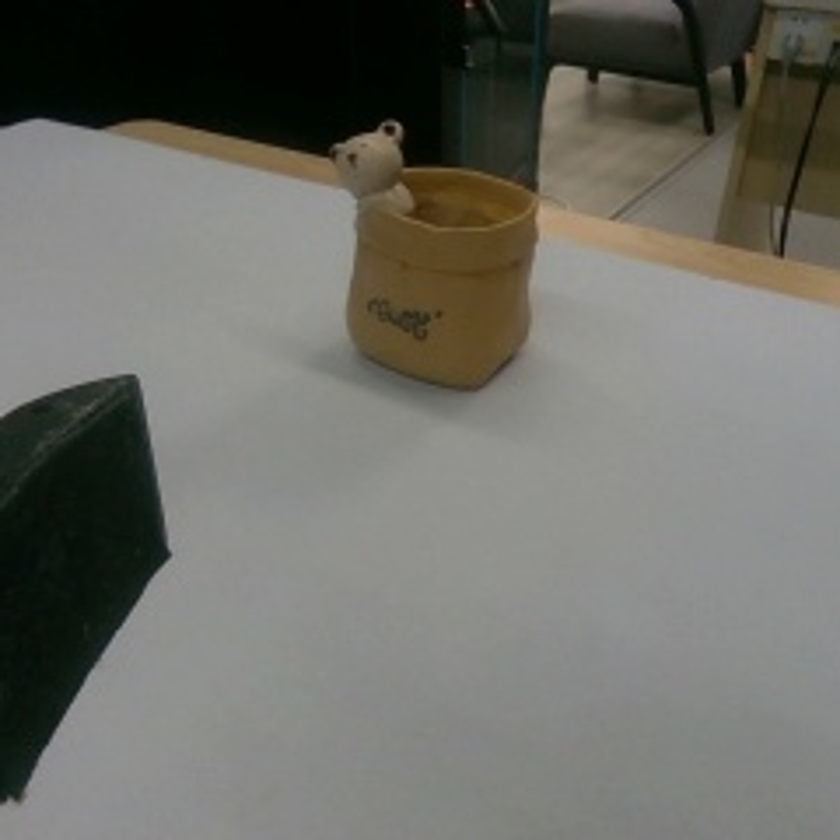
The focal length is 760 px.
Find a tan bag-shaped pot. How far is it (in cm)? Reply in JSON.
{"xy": [442, 257], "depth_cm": 30.8}
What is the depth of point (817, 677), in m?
0.220
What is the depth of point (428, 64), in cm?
152.8
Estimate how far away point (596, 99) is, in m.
3.659
